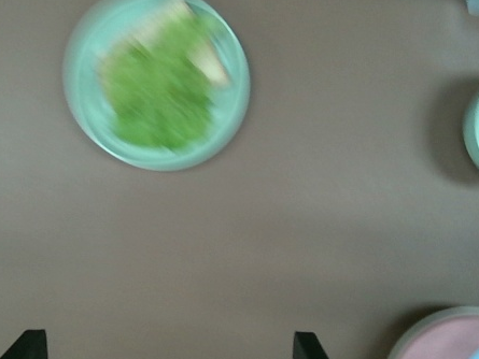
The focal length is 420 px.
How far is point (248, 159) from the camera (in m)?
0.495
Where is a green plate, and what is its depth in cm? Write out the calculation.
Location: (108, 23)
Opposite edges: (89, 11), (224, 145)
Apparent size = sqrt((224 - 89)^2 + (145 - 11)^2) = 190 px
True size: about 22.2 cm
Depth = focal length * true size / apparent size = 420 * 22.2 / 190 = 49.1 cm
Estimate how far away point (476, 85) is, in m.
0.495
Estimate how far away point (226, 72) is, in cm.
47.0
